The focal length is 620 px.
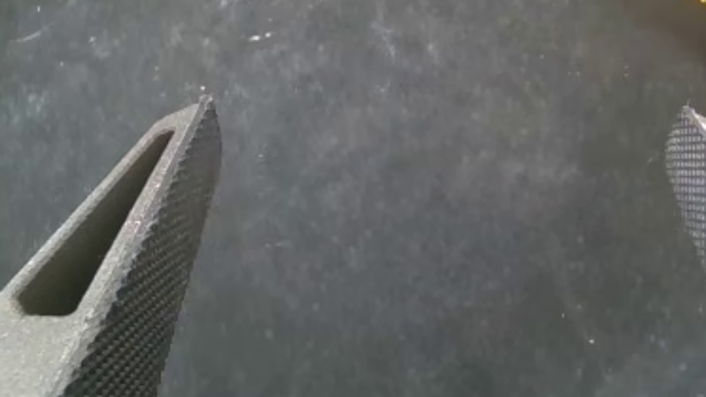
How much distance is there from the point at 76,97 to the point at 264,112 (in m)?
0.096

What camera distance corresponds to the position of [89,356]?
8.1 centimetres

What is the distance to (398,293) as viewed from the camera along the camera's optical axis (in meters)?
0.234

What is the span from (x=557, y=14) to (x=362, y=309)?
15.0cm

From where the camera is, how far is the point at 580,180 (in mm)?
231

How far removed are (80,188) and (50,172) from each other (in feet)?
0.062

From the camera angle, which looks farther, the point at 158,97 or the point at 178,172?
the point at 158,97

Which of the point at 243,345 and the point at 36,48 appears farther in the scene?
the point at 36,48

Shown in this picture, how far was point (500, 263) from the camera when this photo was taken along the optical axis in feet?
0.750

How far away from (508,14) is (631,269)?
0.396 ft

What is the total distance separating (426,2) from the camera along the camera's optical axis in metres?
0.274

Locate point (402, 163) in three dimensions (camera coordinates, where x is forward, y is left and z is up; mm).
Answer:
(251, -20, 15)

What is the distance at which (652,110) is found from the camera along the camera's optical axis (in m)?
0.233

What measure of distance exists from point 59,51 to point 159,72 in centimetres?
5.9

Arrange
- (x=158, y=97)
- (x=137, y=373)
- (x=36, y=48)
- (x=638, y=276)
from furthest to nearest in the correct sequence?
(x=36, y=48), (x=158, y=97), (x=638, y=276), (x=137, y=373)

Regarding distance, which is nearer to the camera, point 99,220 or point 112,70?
point 99,220

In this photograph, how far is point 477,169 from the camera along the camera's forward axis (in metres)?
0.243

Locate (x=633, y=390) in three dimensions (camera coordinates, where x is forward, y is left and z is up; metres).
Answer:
(0.204, -0.094, -0.064)

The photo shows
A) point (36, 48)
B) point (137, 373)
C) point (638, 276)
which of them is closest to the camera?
point (137, 373)

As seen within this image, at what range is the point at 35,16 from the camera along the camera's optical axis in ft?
1.059

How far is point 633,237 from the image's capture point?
8.65 inches

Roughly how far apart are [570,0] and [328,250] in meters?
0.150

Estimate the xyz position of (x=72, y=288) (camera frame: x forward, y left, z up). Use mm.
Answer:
(94, 41, -13)
